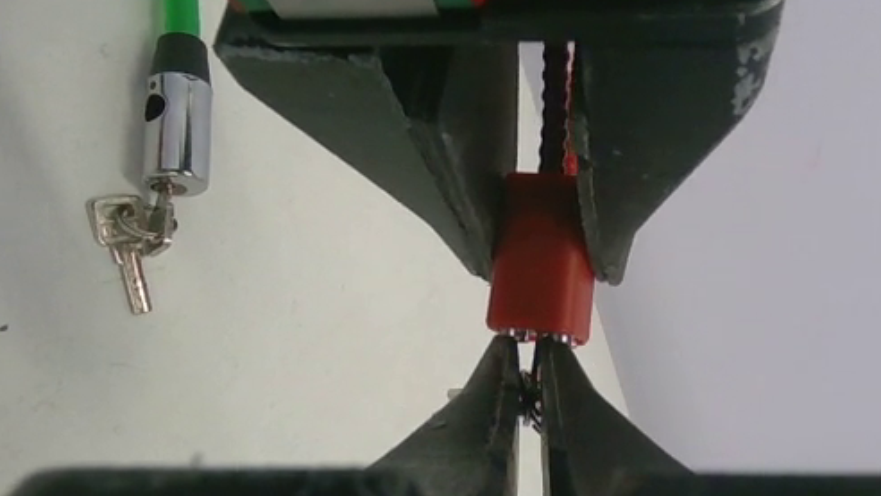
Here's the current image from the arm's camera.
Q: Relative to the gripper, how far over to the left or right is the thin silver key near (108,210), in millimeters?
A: 142 mm to the left
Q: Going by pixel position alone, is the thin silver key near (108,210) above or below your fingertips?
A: above
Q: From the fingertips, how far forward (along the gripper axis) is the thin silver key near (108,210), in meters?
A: 0.079 m
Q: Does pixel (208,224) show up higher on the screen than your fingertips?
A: yes
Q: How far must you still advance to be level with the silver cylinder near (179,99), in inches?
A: 4.6 in
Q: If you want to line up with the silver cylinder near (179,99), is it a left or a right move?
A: left
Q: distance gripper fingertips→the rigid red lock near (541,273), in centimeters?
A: 2.4 cm
